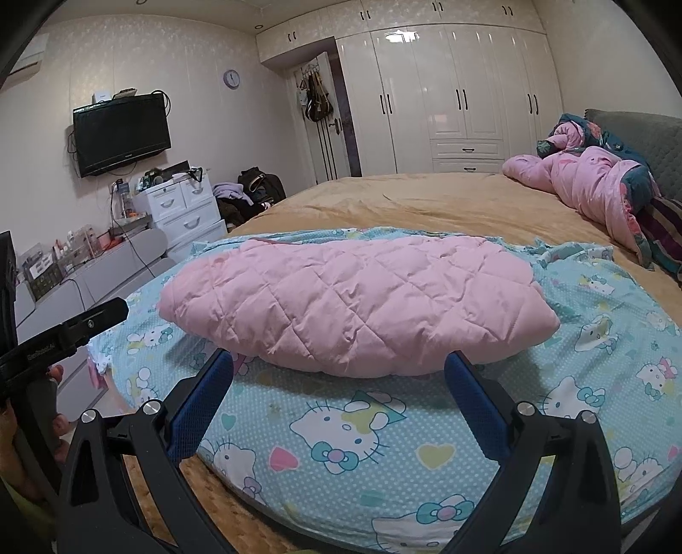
Operator: Estimate how far from the lens the point at 453,416 is. In cm, please. Round it.
Robot: 24 centimeters
Operator: distance from the point at 479,292 to the point at 222,413 (cm)? Round it.
Robot: 37 centimeters
Operator: closer to camera: the point at 479,292 or the point at 237,139?
Robot: The point at 479,292
Operator: Which object lies further away from the lens, the point at 222,413 or the point at 349,210?
Robot: The point at 349,210
Operator: What's the distance to the point at 259,65 from the camera position (cm)? Round it.
Robot: 229 centimeters
Operator: What's the distance to the point at 289,136 from the camera position (cm)? Round it.
Robot: 308 centimeters
